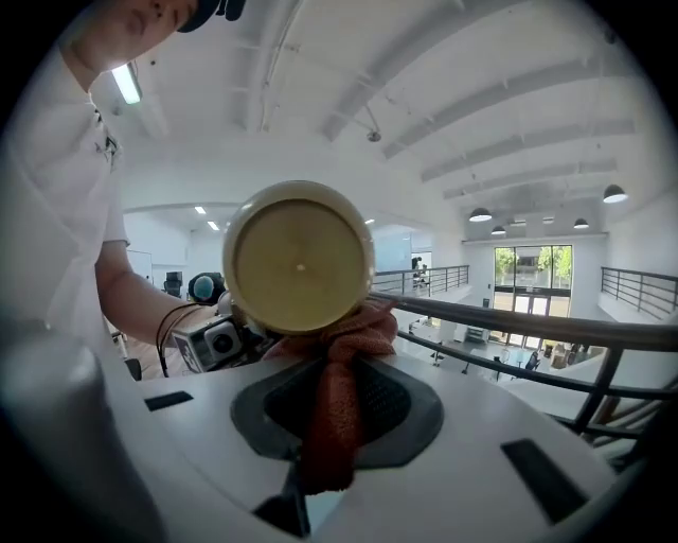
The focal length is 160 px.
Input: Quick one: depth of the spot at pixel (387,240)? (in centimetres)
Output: roughly 608.4 cm
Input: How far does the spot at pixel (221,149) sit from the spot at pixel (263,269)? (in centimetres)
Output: roughly 305.3 cm
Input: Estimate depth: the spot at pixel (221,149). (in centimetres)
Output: roughly 176.3 cm
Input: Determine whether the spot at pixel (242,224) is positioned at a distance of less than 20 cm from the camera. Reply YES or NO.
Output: YES
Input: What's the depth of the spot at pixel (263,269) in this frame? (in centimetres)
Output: roughly 10.6 cm
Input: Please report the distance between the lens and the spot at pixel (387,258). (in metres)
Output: roughly 6.046 m
